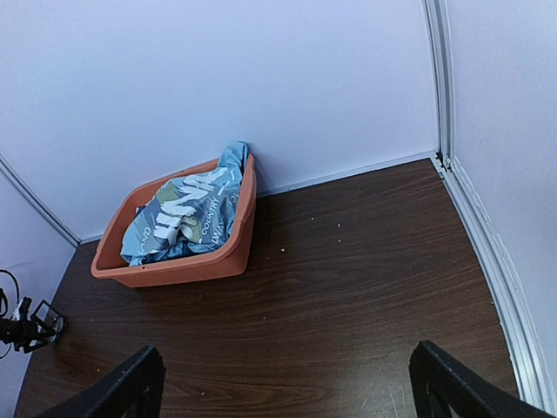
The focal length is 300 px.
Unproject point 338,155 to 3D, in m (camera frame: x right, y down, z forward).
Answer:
(0.119, -0.111, 0.621)

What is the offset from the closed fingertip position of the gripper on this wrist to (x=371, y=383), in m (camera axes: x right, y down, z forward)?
(0.114, 0.176, 0.235)

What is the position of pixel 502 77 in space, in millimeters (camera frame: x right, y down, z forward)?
(279, -164, 278)

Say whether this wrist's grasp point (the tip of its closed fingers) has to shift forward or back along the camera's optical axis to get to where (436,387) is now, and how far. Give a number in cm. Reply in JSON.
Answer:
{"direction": "back", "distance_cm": 2.1}

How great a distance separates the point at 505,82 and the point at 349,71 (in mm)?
287

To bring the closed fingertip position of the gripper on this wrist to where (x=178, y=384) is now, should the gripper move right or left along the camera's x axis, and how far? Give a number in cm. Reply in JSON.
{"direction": "left", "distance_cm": 17.5}

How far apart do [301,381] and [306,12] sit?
0.576 meters

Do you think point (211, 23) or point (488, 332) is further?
point (211, 23)

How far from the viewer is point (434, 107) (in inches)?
20.60

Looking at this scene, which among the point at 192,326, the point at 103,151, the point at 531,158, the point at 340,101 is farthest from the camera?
the point at 103,151

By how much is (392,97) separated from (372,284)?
35.2cm

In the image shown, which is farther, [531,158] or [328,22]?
[328,22]

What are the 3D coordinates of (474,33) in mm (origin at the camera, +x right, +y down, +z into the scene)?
(270, -244, 303)

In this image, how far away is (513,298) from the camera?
0.317 m

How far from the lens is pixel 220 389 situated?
1.269 feet

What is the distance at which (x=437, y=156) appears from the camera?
58.0 cm

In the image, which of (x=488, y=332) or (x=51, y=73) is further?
(x=51, y=73)

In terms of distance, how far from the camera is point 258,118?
0.576m

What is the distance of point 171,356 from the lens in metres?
0.454

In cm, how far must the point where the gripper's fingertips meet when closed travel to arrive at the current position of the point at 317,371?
32.7

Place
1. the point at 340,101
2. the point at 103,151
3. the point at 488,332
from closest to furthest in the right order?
the point at 488,332
the point at 340,101
the point at 103,151

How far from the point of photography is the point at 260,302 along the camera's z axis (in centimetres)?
47.9

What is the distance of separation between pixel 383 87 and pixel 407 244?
29.4 cm

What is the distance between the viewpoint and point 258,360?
406 mm

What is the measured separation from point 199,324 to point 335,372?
25.6cm

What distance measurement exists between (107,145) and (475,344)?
83.2cm

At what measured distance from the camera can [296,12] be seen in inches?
16.82
